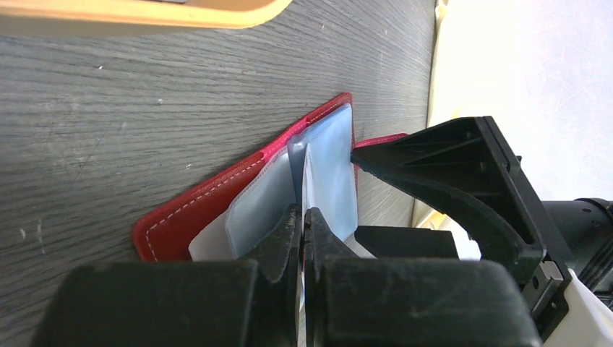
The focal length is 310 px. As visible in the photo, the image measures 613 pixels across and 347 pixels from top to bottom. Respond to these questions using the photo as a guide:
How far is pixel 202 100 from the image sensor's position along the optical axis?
106mm

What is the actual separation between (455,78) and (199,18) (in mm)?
492

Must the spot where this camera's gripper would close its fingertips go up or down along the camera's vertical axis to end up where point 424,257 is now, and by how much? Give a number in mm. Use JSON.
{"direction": "down", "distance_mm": 45}

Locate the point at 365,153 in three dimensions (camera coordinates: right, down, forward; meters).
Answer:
(0.038, -0.014, 0.201)

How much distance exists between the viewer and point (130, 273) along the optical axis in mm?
34

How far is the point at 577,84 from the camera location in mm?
510

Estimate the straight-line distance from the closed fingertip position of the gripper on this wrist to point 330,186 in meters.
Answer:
0.04

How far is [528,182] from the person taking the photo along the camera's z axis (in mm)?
159

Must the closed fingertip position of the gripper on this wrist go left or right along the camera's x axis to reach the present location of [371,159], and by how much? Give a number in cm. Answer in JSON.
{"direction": "right", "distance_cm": 4.3}

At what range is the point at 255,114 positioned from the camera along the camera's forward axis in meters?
0.13

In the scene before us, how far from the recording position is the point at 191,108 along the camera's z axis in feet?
0.34

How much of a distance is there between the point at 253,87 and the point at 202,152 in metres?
0.04

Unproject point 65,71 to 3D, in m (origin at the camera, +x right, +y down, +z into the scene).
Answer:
(-0.055, -0.024, 0.071)

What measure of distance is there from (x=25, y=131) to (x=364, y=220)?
9.98 inches

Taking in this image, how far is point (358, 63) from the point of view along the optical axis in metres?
0.22

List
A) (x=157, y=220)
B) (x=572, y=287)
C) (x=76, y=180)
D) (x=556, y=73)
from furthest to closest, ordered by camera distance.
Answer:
(x=556, y=73), (x=572, y=287), (x=157, y=220), (x=76, y=180)

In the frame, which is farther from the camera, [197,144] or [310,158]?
[310,158]

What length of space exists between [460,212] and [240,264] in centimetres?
14.1

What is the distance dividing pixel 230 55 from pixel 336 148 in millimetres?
89

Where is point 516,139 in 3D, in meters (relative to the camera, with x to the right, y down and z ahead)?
(0.385, -0.067, 0.566)

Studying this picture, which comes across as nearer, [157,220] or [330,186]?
[157,220]

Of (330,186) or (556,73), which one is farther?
(556,73)

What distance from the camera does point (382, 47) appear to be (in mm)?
256

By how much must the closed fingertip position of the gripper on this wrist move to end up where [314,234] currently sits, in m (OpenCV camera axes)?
(0.005, 0.002, -0.047)

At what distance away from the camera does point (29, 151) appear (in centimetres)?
6.7

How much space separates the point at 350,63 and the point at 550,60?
1.673ft

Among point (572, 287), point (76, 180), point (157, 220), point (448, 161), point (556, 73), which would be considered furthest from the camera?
point (556, 73)
